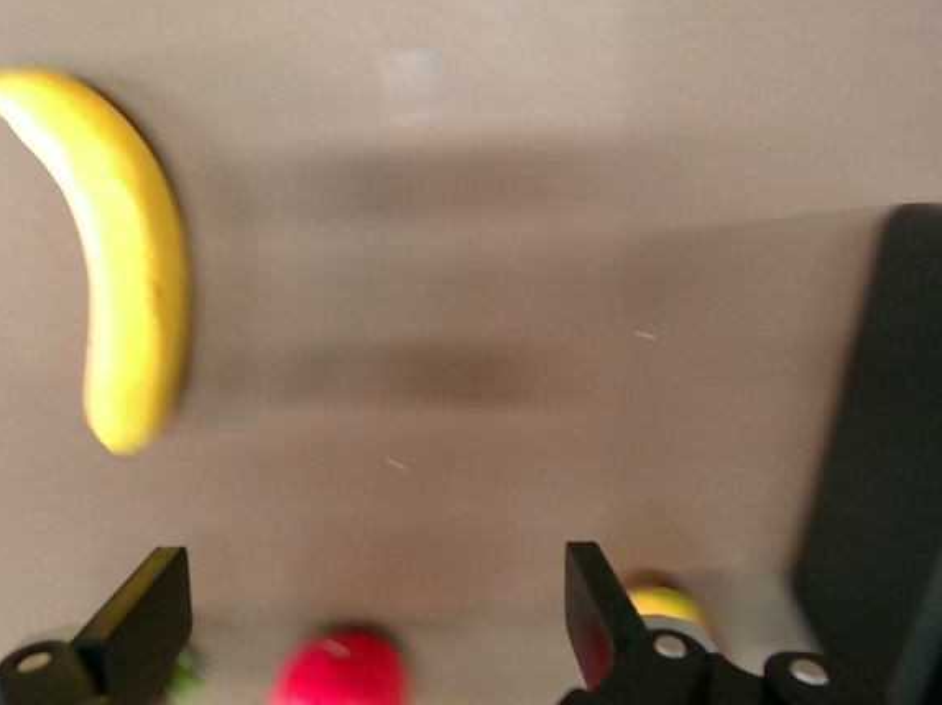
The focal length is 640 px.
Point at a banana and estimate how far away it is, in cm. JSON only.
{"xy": [99, 161], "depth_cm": 26.8}
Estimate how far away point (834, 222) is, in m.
0.282
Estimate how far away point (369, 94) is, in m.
0.278
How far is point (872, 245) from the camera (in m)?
0.284
